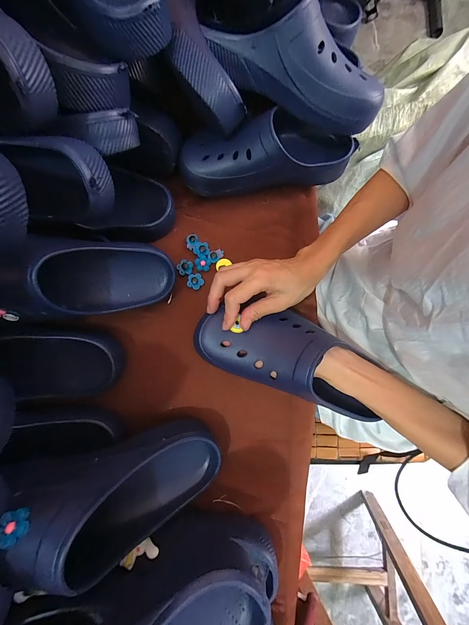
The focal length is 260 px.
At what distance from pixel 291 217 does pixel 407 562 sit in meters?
0.90

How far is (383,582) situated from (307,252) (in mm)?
1016

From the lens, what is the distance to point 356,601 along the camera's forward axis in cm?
91.3

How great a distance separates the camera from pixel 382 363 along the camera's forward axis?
379mm

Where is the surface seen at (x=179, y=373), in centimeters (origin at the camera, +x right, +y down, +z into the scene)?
(-8.1, 9.0, 37.8)

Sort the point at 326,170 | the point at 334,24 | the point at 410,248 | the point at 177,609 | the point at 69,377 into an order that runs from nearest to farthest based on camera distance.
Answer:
the point at 177,609, the point at 410,248, the point at 69,377, the point at 326,170, the point at 334,24

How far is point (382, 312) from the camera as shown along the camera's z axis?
371 mm

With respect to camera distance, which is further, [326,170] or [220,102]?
[326,170]

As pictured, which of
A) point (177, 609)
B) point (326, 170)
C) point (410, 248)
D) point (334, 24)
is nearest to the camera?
point (177, 609)

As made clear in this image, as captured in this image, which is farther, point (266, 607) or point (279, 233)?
point (279, 233)

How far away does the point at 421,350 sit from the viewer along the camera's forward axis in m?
0.28

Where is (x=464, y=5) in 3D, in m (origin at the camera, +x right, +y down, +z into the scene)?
(1.148, -1.534, 1.291)

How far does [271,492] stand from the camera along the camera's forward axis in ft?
1.15

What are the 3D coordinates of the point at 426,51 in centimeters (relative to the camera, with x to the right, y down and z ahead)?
(51.8, -70.5, 69.8)

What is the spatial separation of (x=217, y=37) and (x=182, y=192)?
0.19 meters

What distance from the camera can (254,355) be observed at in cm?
31.2

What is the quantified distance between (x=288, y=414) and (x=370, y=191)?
32.6 centimetres

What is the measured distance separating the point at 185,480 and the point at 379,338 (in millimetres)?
323

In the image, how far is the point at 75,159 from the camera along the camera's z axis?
252mm

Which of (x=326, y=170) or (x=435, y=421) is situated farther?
(x=326, y=170)

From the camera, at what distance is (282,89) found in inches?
13.28

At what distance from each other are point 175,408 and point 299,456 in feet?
0.62

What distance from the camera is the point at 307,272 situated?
0.31m
